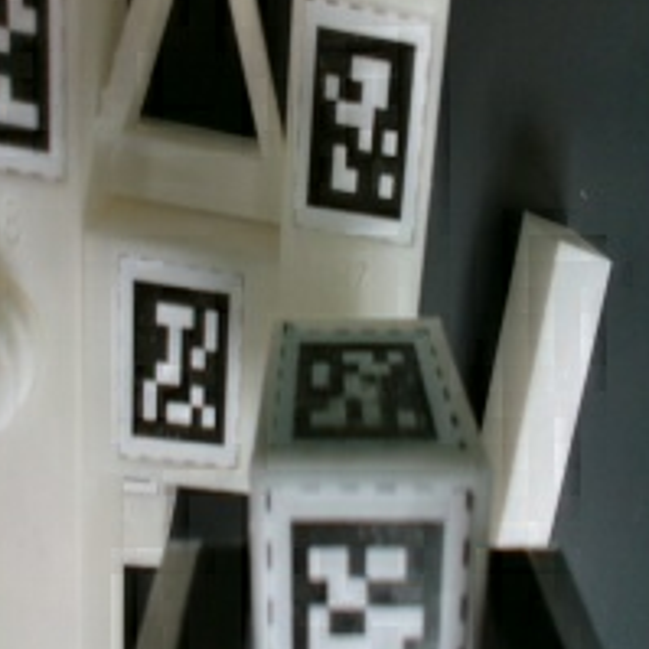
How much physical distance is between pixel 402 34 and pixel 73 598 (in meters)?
0.096

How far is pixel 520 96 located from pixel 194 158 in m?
0.145

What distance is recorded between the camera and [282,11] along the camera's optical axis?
19.3cm

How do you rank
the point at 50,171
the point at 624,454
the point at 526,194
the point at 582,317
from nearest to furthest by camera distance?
1. the point at 50,171
2. the point at 582,317
3. the point at 526,194
4. the point at 624,454

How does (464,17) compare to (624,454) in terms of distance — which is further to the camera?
(624,454)

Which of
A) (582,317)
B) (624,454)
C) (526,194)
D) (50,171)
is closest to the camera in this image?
(50,171)

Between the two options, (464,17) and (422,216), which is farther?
(464,17)

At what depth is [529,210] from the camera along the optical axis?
0.689ft

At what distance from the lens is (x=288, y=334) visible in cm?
8.0

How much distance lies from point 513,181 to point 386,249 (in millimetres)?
124

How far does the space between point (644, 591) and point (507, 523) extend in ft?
0.327

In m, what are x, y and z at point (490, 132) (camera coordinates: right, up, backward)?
(0.066, 0.043, -0.204)

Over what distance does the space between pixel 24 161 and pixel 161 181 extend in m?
0.025

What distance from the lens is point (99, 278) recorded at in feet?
0.335

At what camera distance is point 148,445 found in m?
0.108

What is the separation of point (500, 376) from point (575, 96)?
69 millimetres

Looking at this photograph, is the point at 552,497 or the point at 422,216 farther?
the point at 552,497

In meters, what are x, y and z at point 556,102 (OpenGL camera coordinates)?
(0.091, 0.049, -0.203)

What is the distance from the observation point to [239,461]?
0.110 metres

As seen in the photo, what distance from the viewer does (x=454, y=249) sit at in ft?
0.693

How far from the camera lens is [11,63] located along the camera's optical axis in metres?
0.094

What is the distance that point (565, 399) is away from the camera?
191 mm

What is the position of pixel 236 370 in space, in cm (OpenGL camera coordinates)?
(-1.8, -0.5, -10.6)
